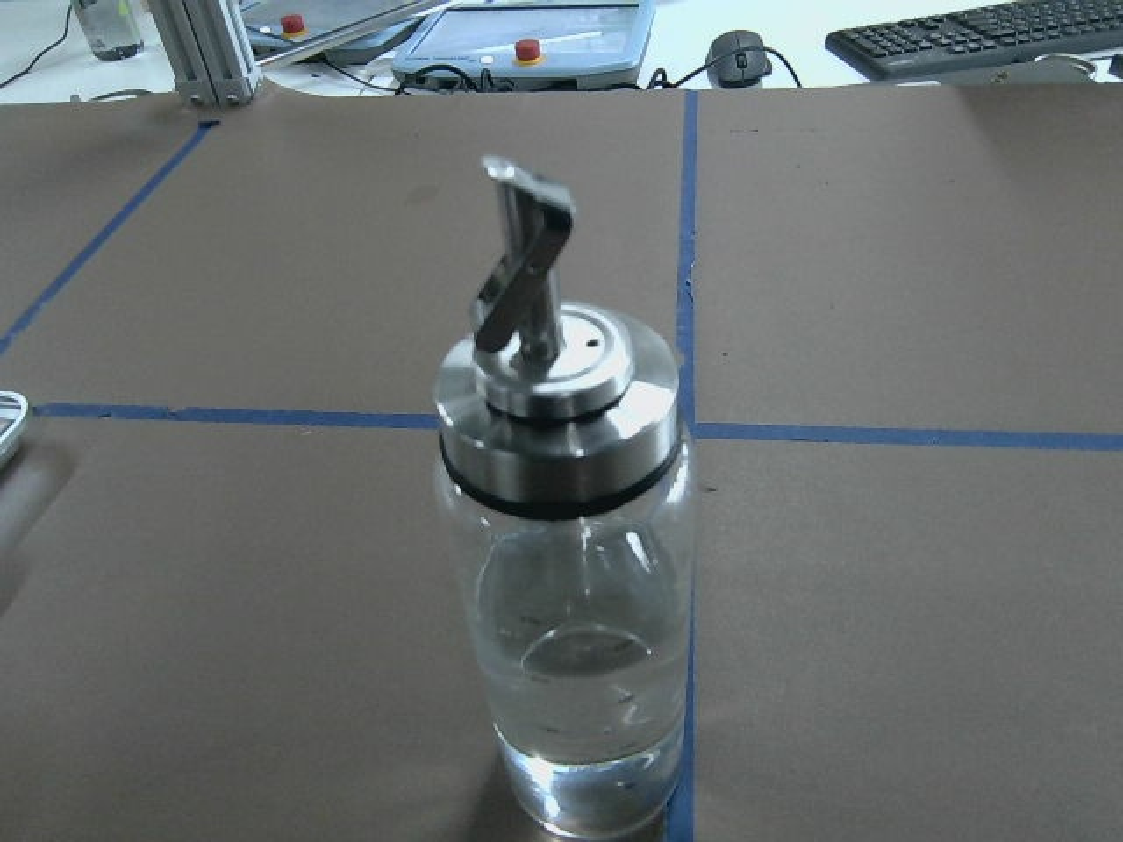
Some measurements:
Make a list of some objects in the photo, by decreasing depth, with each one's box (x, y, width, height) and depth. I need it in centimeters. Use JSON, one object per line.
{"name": "black keyboard", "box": [825, 0, 298, 81], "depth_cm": 93.3}
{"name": "black computer mouse", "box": [707, 30, 65, 58], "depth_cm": 90.8}
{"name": "clear glass oil bottle", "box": [437, 442, 258, 396], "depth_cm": 18.3}
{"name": "clear plastic bottle", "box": [435, 158, 260, 682], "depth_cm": 15.6}

